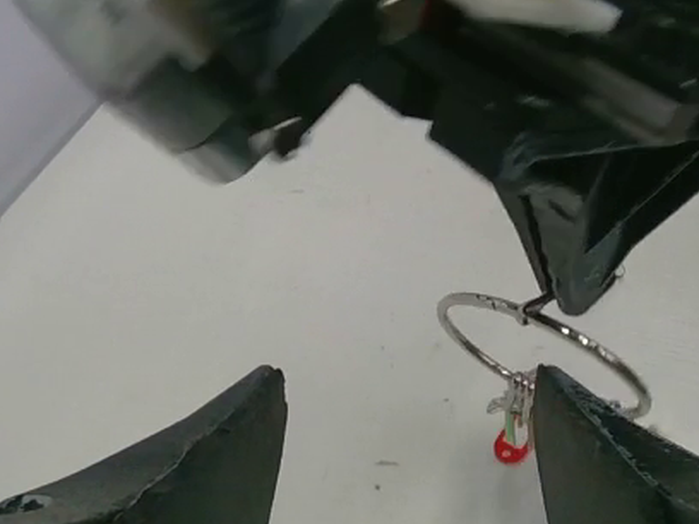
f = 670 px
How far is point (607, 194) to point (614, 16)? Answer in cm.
Approx. 7 cm.
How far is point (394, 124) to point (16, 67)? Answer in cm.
Approx. 38 cm.
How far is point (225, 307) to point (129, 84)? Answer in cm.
Approx. 47 cm.
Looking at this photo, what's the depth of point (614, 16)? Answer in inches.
Approx. 4 in.
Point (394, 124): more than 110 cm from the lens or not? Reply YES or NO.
NO.
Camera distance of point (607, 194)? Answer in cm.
Approx. 16 cm.
